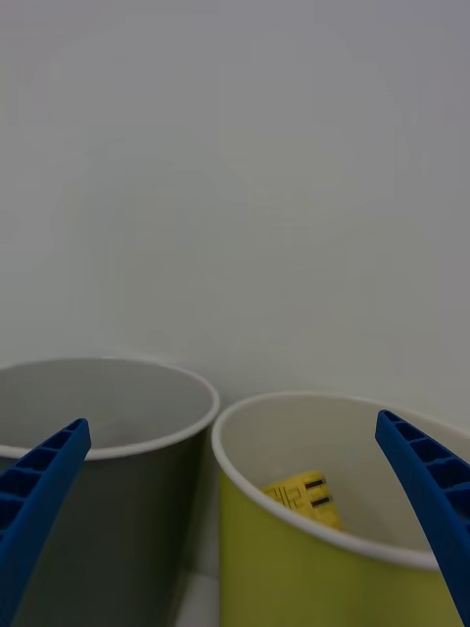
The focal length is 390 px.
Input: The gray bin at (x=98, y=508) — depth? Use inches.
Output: Roughly 9.0 in from the viewpoint.
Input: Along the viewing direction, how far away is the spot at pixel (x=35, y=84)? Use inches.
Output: Maybe 15.1 in.
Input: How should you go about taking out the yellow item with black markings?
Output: Reach in from above with your fingers open and grip it gently, without knocking the container's rim.
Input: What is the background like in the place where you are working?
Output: It is a plain, pale wall-like surface in dim light.
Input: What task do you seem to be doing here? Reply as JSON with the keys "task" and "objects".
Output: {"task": "placing an item into a container or picking it out", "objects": ["yellow item with black markings", "yellow-green container", "dark gray container"]}
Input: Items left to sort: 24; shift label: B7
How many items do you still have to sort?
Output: 24 items
